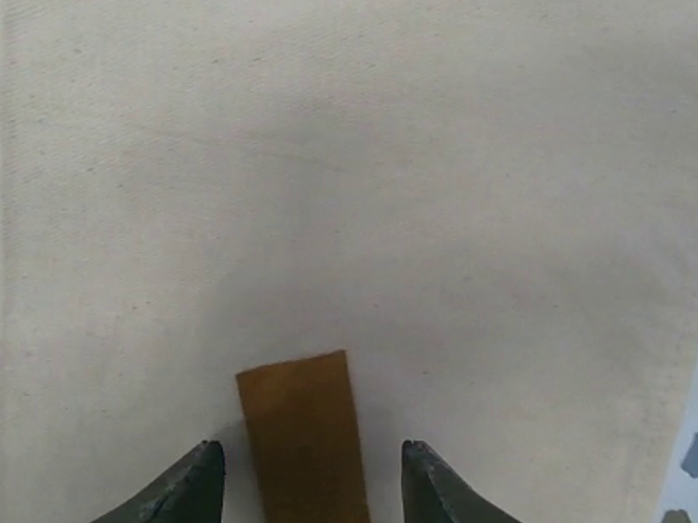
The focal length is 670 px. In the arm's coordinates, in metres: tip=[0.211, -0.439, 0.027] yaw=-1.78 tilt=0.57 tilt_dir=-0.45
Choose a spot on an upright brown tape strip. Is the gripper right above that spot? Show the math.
Upright brown tape strip: pixel (306, 467)
Spot straight below the gripper: (310, 441)
Error right in the image: about -0.001 m
Error up in the image: about -0.007 m
Image right, in the arm's axes = (cos(yaw), sin(yaw)) = (cos(-1.78), sin(-1.78)) = (-0.208, -0.978)
Image up, in the arm's axes = (-sin(yaw), cos(yaw)) = (0.978, -0.208)
Move = error right * image right + error up * image up = -0.001 * (-0.208, -0.978) + (-0.007) * (0.978, -0.208) = (-0.007, 0.002) m
New position = tip + move = (0.211, -0.439) + (-0.007, 0.002) = (0.204, -0.437) m
Distance to move = sqrt((-0.007)^2 + 0.002^2) = 0.007 m
Lined up (within 0.02 m)? 0.007 < 0.02, so yes
